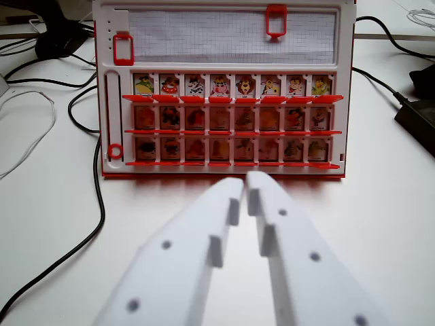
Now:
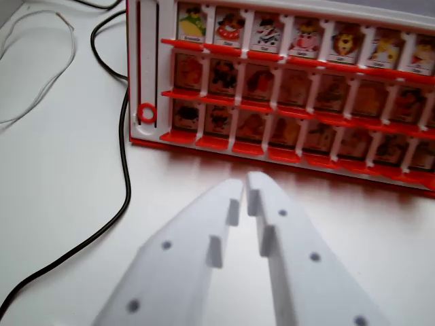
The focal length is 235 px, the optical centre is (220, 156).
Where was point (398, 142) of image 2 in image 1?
[296, 144]
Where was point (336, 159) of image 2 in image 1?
[258, 163]
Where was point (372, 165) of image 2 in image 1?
[283, 163]
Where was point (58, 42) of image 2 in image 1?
[40, 114]
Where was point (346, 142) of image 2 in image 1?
[262, 150]
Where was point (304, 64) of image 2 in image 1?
[222, 101]
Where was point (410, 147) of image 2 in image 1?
[305, 146]
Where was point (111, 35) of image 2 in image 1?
[85, 105]
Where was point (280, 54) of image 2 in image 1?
[205, 98]
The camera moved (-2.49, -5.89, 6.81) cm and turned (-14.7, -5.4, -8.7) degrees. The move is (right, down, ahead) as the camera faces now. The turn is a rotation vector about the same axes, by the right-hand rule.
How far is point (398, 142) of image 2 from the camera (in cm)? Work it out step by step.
Match in image 1: (296, 144)
Lens distortion: small
With the camera's turn undone = (296, 144) rotated by (14.7, 5.4, 8.7) degrees = (331, 95)
Shift in x = 331 - 398 = -67 px
Pixels from centre = 331 - 220 = 111 px
Depth = (focal length * move right - pixels from centre * move ahead) / shift = (235 * (-2.49) - 111 * 6.81) / (-67) = (-585.15 - 755.91) / (-67) = -1341.06 / (-67) = 20.0 cm
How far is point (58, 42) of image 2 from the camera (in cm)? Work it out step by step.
Match in image 1: (40, 114)
Lens distortion: small
With the camera's turn undone = (40, 114) rotated by (14.7, 5.4, 8.7) degrees = (71, 26)
Shift in y = 26 - 42 = -16 px
Pixels from centre = 26 - 156 = -130 px
Depth = (focal length * move down - pixels from centre * move ahead) / shift = (235 * (-5.89) - (-130) * 6.81) / (-16) = (-1384.15 - (-885.3)) / (-16) = -498.85 / (-16) = 31.2 cm
